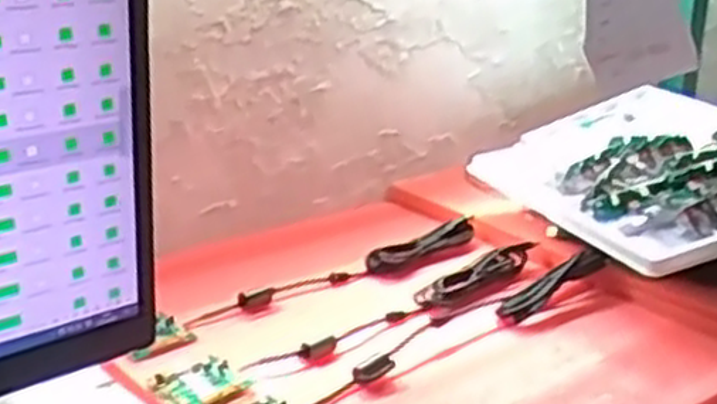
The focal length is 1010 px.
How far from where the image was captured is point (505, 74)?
1.219 metres

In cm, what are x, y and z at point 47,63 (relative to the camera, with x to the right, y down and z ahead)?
(-18.3, -8.2, 60.0)

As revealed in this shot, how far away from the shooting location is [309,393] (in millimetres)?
753

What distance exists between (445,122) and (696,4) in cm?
36.0

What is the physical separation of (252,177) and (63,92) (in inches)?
17.50

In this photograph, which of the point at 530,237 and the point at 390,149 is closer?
the point at 530,237

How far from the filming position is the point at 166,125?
0.949 m

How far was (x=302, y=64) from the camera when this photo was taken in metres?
1.039

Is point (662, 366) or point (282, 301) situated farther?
point (282, 301)

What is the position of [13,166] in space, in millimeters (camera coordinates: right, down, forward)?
(-204, -21, 608)

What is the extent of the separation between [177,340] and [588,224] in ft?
1.253

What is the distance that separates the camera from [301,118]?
1.056 m

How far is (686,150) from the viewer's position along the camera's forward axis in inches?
40.66

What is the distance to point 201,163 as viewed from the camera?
0.998m

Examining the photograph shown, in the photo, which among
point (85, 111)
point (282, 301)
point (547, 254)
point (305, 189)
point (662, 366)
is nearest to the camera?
point (85, 111)

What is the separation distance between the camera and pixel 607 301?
917 mm

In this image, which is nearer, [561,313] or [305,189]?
[561,313]

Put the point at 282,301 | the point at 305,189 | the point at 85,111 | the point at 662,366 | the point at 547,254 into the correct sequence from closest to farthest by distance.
the point at 85,111 < the point at 662,366 < the point at 282,301 < the point at 547,254 < the point at 305,189

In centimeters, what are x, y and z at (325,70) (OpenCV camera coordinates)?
(-3.5, -13.9, 105.8)

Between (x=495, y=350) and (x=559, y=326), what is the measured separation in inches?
3.51

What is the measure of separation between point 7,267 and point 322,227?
1.714 ft

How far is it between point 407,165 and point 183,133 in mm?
287

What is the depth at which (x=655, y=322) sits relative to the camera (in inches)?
34.88
